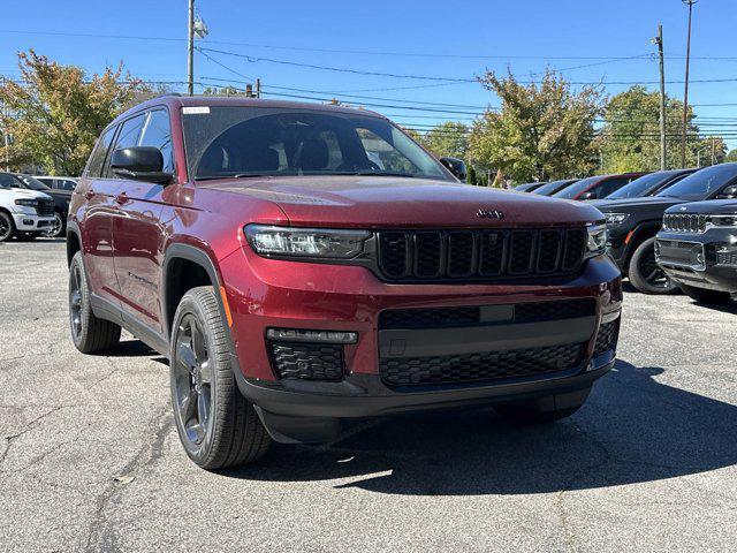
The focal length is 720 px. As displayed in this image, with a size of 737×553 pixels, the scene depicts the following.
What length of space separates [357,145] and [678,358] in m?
3.12

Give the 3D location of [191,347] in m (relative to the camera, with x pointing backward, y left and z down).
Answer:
(-3.42, 0.83, 0.33)

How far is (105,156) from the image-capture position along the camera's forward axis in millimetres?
5609

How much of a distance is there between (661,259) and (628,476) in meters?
5.43

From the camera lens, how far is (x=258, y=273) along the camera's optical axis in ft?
9.14

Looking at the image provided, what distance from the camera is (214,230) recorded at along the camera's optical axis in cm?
308

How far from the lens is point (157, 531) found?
2.74 metres

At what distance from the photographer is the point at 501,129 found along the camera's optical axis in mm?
36656

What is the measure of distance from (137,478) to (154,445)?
45cm

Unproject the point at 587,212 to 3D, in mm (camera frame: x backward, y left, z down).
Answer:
(-3387, -1026, -299)

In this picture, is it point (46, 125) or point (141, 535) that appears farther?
point (46, 125)

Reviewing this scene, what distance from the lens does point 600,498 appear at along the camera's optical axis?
3.06 meters

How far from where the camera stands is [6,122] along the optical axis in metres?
34.4

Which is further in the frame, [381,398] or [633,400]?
[633,400]

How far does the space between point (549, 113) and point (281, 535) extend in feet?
116

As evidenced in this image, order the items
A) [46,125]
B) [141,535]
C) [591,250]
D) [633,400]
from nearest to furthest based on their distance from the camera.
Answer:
1. [141,535]
2. [591,250]
3. [633,400]
4. [46,125]

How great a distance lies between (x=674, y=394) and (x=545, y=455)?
154cm

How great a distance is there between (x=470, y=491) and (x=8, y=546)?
181 centimetres

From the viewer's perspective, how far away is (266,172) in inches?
155

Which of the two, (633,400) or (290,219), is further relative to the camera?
(633,400)

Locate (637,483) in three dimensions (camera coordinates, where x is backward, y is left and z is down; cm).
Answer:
(-322, -120, 92)

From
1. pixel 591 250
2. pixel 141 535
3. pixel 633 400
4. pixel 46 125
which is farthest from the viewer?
pixel 46 125

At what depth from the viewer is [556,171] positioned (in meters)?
36.4
